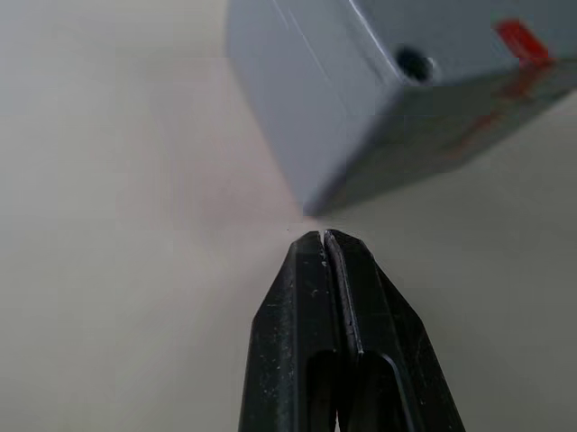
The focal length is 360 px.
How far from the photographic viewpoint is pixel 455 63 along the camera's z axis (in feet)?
0.20

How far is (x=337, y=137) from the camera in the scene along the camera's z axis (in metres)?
0.08

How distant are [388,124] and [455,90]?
1.3 cm

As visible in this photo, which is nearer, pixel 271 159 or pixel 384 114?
pixel 384 114

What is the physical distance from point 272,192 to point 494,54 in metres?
0.07

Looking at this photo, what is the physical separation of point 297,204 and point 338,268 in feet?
0.13

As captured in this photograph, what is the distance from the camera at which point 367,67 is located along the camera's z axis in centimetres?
6.4

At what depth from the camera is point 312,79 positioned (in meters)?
0.08

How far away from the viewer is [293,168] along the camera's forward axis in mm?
103

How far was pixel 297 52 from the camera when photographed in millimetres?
81

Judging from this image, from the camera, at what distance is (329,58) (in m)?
0.07

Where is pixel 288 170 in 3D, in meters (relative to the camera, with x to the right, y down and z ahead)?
(0.000, -0.013, 0.106)

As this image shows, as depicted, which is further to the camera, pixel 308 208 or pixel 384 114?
pixel 308 208

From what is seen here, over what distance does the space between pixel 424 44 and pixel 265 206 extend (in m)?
0.06

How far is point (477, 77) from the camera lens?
63 millimetres

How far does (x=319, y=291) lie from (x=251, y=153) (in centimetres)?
6.2

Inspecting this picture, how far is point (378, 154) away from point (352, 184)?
0.02 meters

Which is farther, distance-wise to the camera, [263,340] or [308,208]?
[308,208]

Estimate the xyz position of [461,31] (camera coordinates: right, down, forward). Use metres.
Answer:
(0.032, -0.034, 0.066)

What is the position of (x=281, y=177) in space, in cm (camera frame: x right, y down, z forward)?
(-0.2, -1.2, 11.3)

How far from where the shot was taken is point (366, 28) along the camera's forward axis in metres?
0.06
